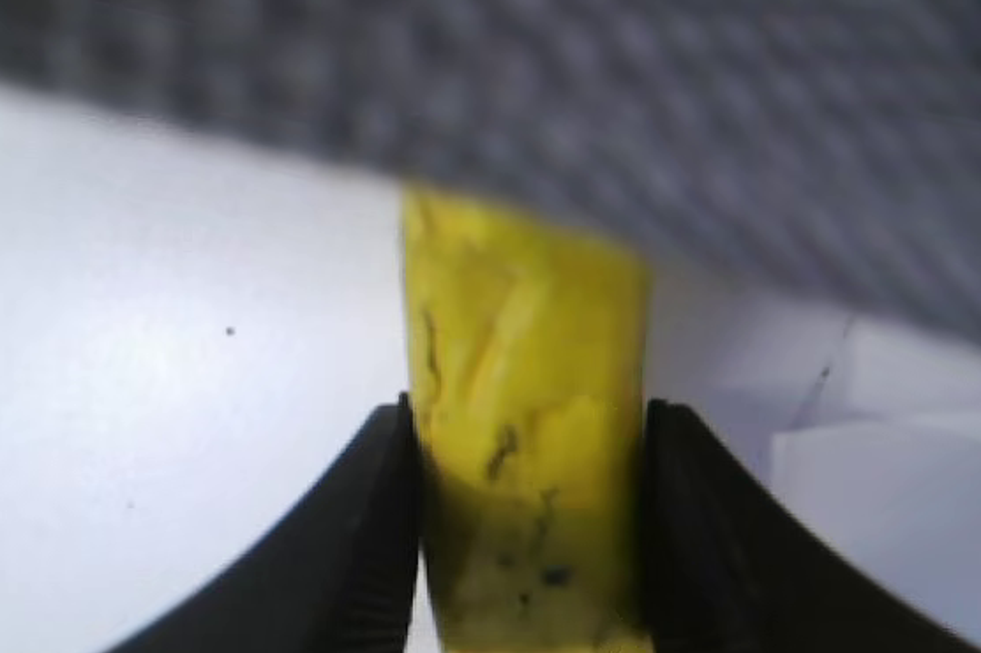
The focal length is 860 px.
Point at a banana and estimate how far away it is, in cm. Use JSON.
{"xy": [526, 311], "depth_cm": 9.4}
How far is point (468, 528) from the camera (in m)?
0.100
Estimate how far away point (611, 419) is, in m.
0.099
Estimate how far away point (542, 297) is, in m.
0.094
